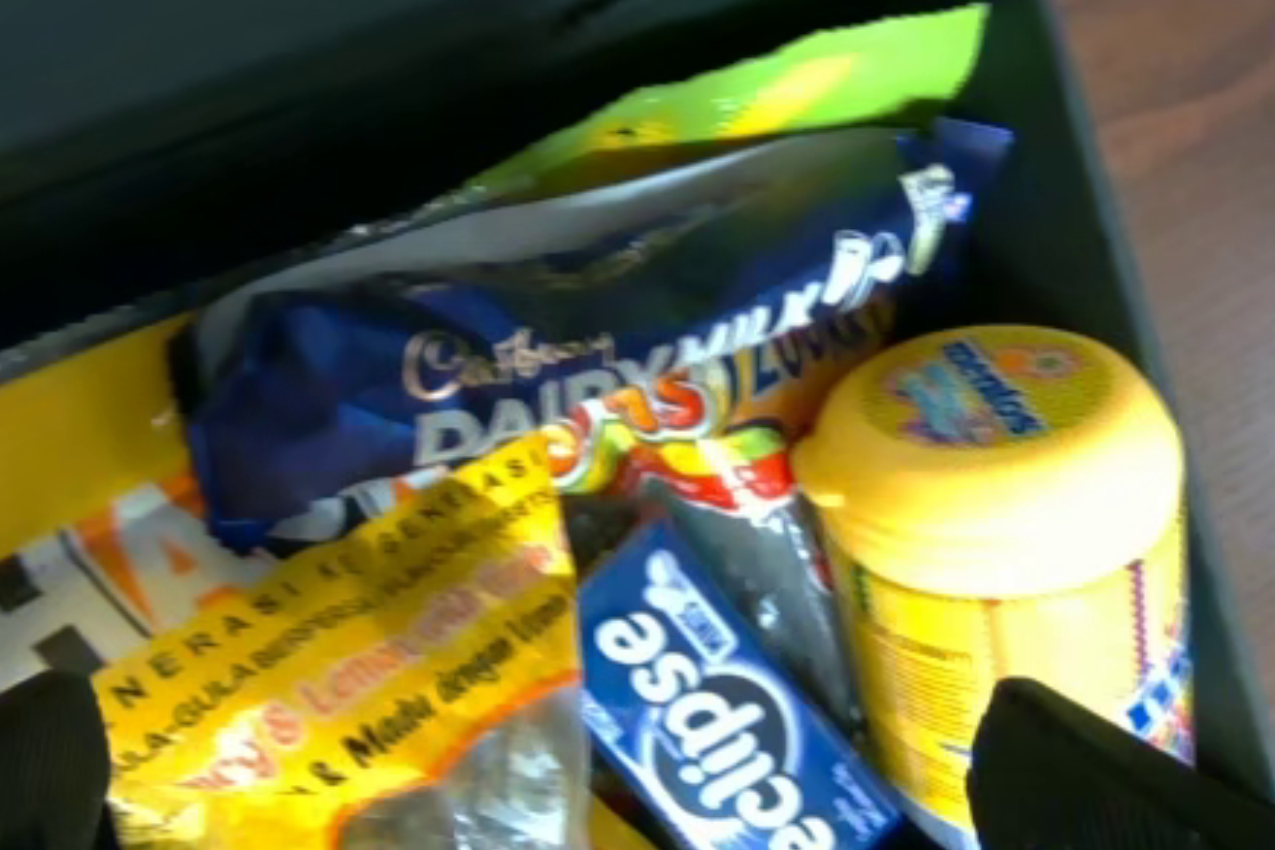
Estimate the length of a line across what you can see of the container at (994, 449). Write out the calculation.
Actual size: about 5.4 cm
Edges: (846, 629), (1182, 534)
Apparent size = sqrt((1182 - 846)^2 + (629 - 534)^2) = 349 px
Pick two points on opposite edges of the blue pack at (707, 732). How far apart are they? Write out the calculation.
Actual size: about 3.4 cm
Edges: (636, 791), (780, 673)
Apparent size = sqrt((780 - 636)^2 + (791 - 673)^2) = 186 px
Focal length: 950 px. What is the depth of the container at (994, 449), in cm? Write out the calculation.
Depth = focal length * actual size / apparent size = 950 * 5.4 / 349 = 14.7 cm
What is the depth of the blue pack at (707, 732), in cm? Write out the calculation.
Depth = focal length * actual size / apparent size = 950 * 3.4 / 186 = 17.4 cm
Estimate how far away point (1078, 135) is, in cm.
15.3
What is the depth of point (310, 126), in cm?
13.7
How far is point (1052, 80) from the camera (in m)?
0.15
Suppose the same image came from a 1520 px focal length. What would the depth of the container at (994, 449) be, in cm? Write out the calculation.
Depth = focal length * actual size / apparent size = 1520 * 5.4 / 349 = 23.5 cm
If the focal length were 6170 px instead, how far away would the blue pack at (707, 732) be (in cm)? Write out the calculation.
Depth = focal length * actual size / apparent size = 6170 * 3.4 / 186 = 112.8 cm
